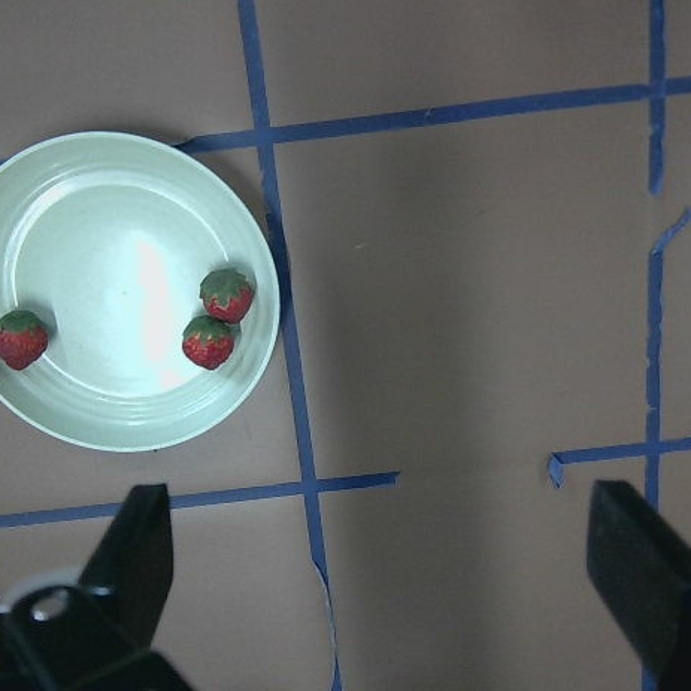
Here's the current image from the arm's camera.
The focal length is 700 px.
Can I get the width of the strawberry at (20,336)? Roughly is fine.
3cm, roughly.
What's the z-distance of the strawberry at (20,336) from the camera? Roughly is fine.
That's 42cm.
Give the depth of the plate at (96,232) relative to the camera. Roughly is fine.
Roughly 43cm from the viewpoint.
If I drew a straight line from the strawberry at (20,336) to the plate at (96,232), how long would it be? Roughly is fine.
roughly 8cm
